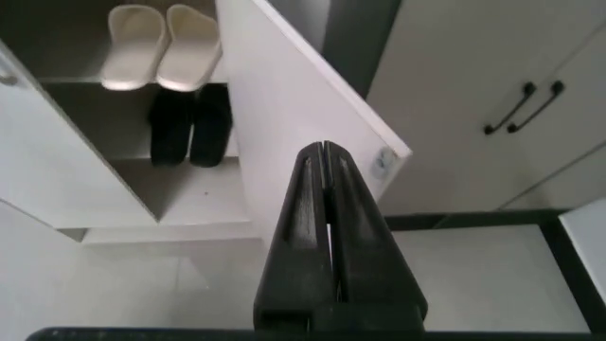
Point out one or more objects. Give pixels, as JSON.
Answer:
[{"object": "small round fitting", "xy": [383, 163]}, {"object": "open door", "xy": [294, 104]}]

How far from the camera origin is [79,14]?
538mm

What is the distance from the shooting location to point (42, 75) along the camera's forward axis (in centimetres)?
49.7

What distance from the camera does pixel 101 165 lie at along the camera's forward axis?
598 millimetres

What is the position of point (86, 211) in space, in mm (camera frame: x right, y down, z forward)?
(-551, 109, 794)

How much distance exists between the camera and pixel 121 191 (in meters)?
0.717

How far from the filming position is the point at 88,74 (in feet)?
1.653

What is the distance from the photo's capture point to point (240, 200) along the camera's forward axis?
0.945 meters

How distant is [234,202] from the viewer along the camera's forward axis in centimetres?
94.7

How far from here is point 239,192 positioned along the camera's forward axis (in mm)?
952

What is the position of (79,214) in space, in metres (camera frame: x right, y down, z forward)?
(-0.582, 0.118, 0.810)
